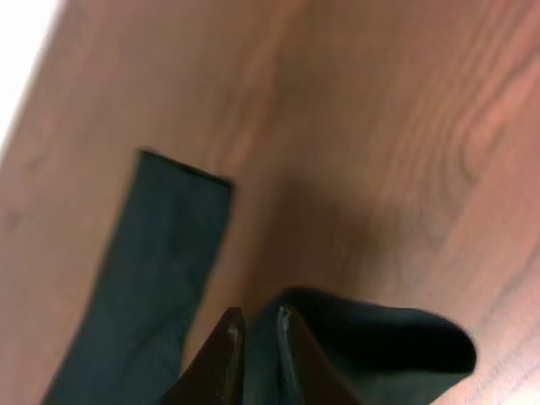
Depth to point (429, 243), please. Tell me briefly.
The depth is 27.0 centimeters.
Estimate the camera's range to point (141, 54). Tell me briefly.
40.2 centimeters.
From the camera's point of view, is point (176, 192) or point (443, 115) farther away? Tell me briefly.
Point (176, 192) is deeper.
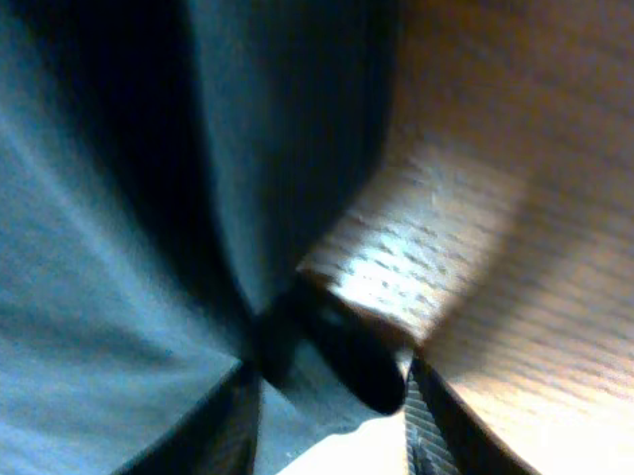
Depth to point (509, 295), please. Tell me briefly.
The depth is 7.6 centimeters.
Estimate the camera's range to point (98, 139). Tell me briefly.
6.9 centimeters.
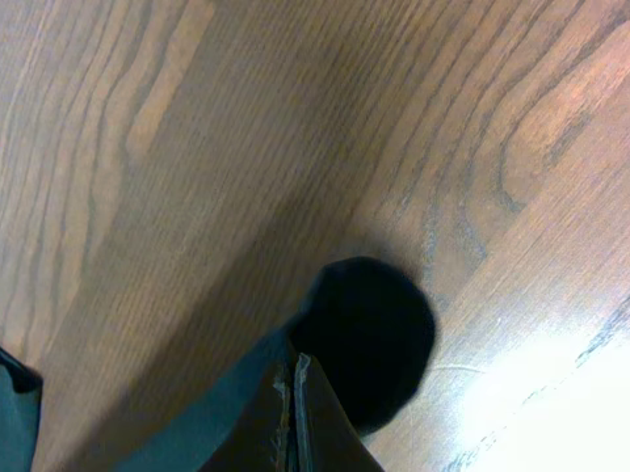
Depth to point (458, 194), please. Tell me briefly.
The depth is 18.3 centimeters.
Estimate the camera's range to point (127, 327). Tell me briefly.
25.1 centimeters.
